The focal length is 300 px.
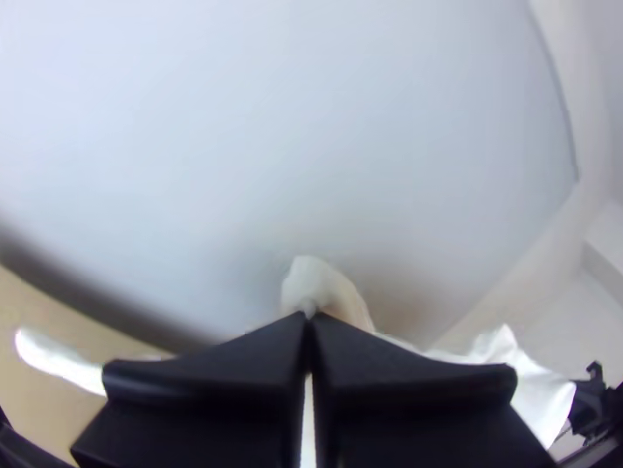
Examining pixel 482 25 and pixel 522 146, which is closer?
pixel 482 25

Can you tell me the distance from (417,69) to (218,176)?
0.46 meters

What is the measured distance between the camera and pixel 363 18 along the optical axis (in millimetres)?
462

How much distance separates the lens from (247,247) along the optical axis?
0.64 m

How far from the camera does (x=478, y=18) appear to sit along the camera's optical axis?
1.647 feet

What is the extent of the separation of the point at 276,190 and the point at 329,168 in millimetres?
115

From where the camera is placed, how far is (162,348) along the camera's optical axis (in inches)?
28.53

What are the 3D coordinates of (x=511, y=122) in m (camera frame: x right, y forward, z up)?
(0.569, 0.679, 0.318)

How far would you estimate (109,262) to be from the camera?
55.4cm

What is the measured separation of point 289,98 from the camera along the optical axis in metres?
0.50

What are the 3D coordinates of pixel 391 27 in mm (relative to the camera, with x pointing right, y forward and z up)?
(160, 482, 409)

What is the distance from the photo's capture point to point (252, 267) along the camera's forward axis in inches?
26.25

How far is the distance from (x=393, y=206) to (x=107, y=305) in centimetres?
74.0

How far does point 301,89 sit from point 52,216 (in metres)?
0.57

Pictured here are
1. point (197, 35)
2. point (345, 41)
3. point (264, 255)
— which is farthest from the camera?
point (264, 255)

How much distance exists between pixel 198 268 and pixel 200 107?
1.125 feet

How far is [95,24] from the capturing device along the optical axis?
12.78 inches

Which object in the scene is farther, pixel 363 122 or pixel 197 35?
pixel 363 122

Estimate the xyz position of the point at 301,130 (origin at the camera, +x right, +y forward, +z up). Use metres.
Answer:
(-0.018, 0.540, 0.192)

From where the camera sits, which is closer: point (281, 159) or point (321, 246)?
point (281, 159)

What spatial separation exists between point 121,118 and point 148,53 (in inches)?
4.92

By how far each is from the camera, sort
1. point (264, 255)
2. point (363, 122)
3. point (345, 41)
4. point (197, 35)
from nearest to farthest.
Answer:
1. point (197, 35)
2. point (345, 41)
3. point (363, 122)
4. point (264, 255)

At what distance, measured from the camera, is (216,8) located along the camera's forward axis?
0.39m
